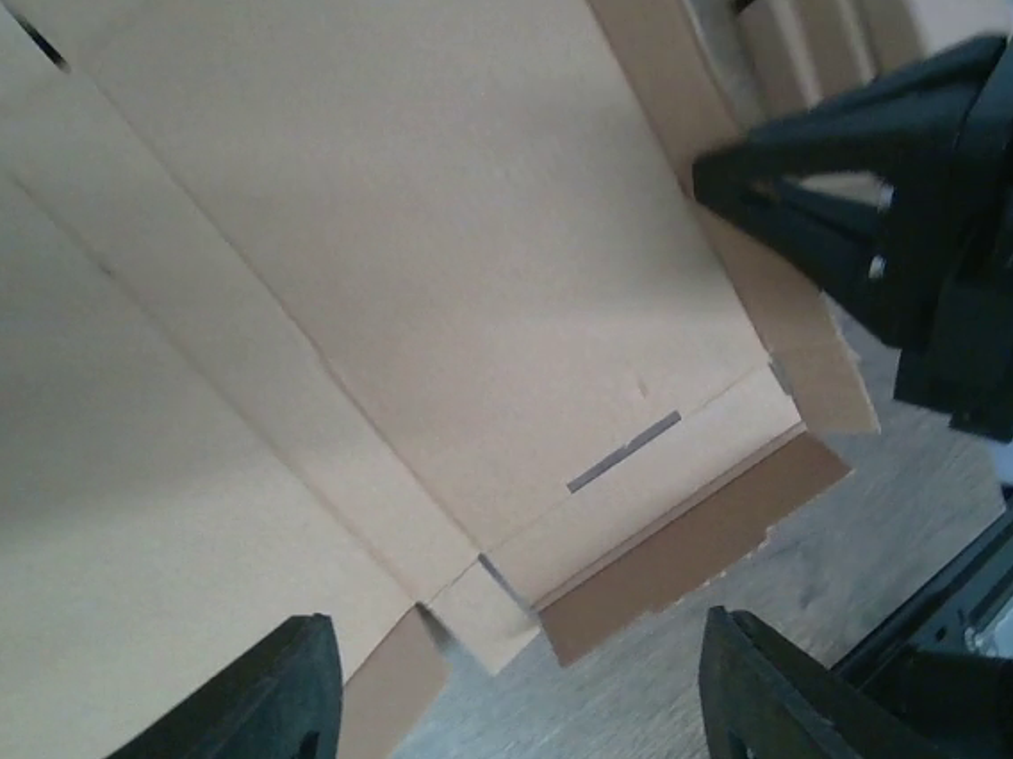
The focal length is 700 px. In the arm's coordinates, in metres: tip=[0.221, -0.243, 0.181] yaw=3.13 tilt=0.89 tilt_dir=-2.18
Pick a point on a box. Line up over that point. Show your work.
Box: pixel (357, 205)
Going straight down, the gripper lands at: (243, 617)
Gap right in the image ≈ 0.012 m
Gap up in the image ≈ 0.123 m
Image right, in the arm's axes = (cos(yaw), sin(yaw)) = (cos(3.13), sin(3.13)) = (-1.000, 0.012)
Image up, in the arm's axes = (-sin(yaw), cos(yaw)) = (-0.012, -1.000)
Move = gap right × image right + gap up × image up = 0.012 × (-1.000, 0.012) + 0.123 × (-0.012, -1.000) = (-0.013, -0.123) m
New position = tip + move = (0.221, -0.243) + (-0.013, -0.123) = (0.208, -0.366) m
Distance to move = √((-0.013)² + (-0.123)²) = 0.124 m
Lined up before the move (within 0.02 m)? 0.124 ≥ 0.02, so no
